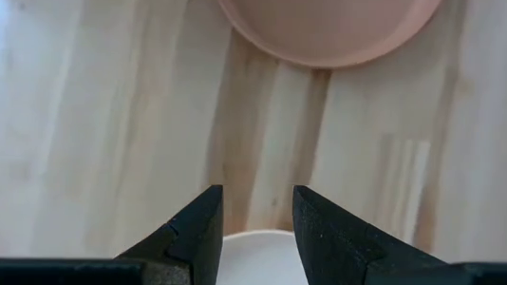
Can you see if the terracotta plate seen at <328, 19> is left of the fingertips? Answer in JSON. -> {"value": false}
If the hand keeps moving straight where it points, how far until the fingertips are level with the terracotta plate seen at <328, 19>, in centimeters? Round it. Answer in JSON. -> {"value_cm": 18}
